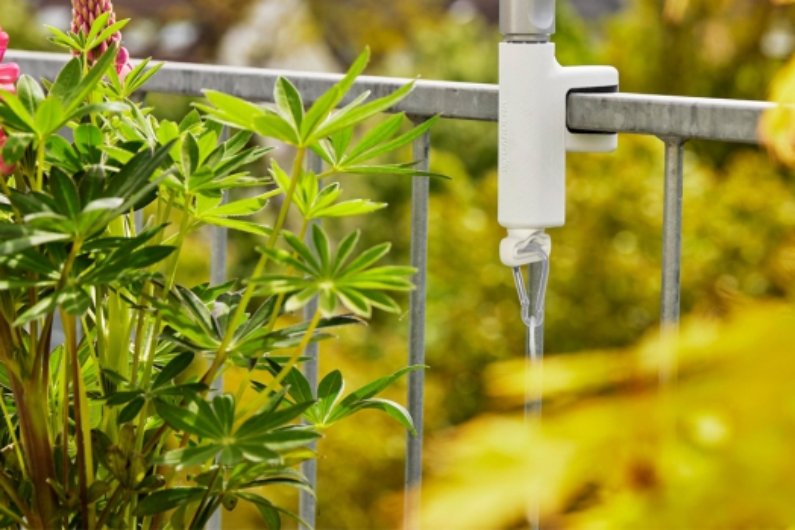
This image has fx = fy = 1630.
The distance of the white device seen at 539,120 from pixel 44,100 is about 28 centimeters.
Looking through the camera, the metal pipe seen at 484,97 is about 92 centimeters away.
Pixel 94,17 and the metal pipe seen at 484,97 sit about 23 centimeters from each other.
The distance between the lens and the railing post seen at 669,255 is 87 centimeters.
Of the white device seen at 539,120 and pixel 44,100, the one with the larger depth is the white device seen at 539,120.
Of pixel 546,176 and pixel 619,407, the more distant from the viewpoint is pixel 546,176.
